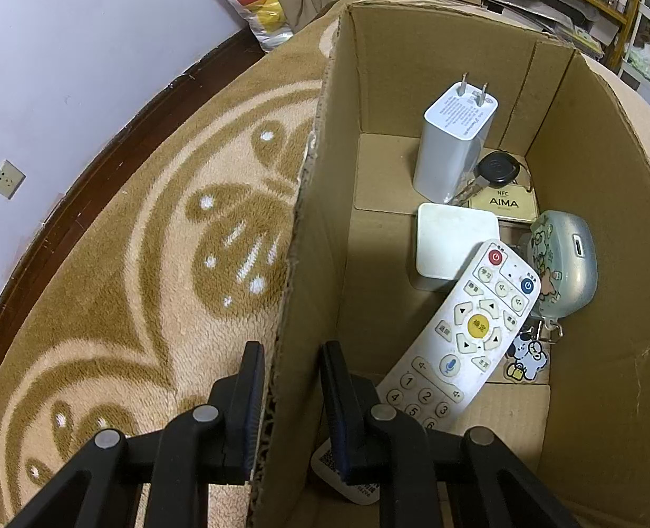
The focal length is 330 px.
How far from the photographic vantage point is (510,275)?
145 millimetres

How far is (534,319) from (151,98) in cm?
112.7

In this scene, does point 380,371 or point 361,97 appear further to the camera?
point 361,97

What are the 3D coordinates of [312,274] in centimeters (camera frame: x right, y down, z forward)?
(-0.4, 0.3, 9.9)

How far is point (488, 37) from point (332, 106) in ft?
0.378

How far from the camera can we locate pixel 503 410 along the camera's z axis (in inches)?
5.89

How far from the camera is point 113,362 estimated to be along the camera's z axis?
7.42 inches

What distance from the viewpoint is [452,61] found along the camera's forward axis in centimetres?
15.4

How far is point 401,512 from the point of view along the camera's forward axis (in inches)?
1.84

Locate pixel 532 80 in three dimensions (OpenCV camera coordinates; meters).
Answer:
(0.131, -0.112, 0.146)

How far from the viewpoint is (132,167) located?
0.906 metres

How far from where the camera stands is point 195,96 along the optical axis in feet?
3.194

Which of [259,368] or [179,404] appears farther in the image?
[179,404]

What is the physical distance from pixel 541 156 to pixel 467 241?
100 mm

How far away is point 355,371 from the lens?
6.58 inches

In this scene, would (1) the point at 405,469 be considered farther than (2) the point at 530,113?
No

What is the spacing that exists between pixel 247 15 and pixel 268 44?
0.139 metres

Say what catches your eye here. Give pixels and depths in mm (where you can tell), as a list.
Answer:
- remote (463, 339): 141 mm
- box (306, 261)
